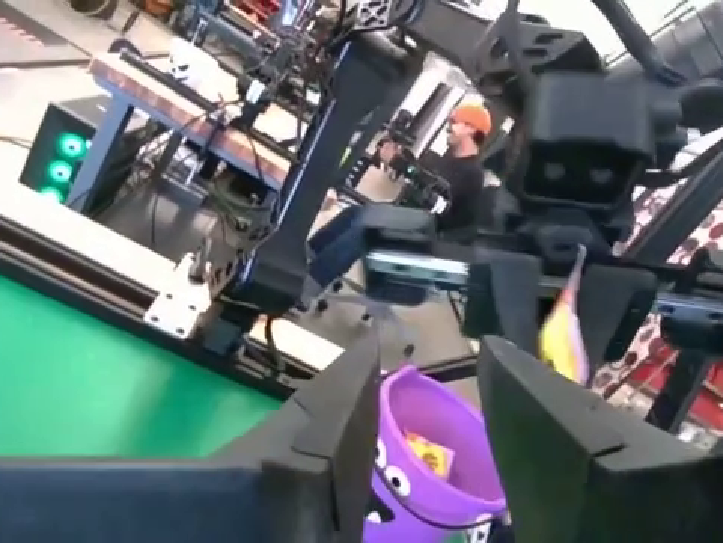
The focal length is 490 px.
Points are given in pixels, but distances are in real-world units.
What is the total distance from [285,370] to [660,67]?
1.717 feet

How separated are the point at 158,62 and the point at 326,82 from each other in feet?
4.71

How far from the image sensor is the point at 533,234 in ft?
0.71

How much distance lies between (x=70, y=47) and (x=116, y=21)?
1.22 m

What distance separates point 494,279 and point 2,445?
390 mm

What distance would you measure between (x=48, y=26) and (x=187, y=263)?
4623 mm

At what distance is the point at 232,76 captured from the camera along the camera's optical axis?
1814mm

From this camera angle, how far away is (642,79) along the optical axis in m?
0.24

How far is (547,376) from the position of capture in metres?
0.08

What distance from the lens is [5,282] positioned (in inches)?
20.18

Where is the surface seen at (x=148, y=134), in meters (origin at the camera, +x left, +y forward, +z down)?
(1.014, 2.385, -0.650)

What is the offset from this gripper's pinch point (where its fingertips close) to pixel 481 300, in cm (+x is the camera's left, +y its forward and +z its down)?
(-3.8, 11.0, -0.7)

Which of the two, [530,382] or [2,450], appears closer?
[530,382]

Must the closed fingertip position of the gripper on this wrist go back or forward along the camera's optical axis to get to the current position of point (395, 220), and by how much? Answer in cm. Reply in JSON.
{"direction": "forward", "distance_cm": 11.8}

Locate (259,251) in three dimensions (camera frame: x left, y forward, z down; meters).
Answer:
(0.107, 0.525, -0.021)

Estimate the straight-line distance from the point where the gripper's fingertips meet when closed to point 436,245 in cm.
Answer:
12.4

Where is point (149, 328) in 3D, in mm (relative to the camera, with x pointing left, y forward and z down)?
(234, 553, 63)

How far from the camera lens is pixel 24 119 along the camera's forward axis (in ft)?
9.04

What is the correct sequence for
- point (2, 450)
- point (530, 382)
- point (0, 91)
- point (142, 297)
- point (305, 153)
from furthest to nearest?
point (0, 91) > point (142, 297) > point (305, 153) > point (2, 450) > point (530, 382)

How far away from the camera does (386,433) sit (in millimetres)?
439

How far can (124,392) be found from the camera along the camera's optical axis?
1.574 feet

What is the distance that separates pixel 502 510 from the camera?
415 millimetres

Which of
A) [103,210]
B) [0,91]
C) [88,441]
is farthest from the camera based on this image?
[0,91]

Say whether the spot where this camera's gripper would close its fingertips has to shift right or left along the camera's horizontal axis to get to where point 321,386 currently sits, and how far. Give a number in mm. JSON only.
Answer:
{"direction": "left", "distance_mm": 23}

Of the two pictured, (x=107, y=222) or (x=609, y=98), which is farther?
(x=107, y=222)

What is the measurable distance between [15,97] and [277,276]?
3.21 meters
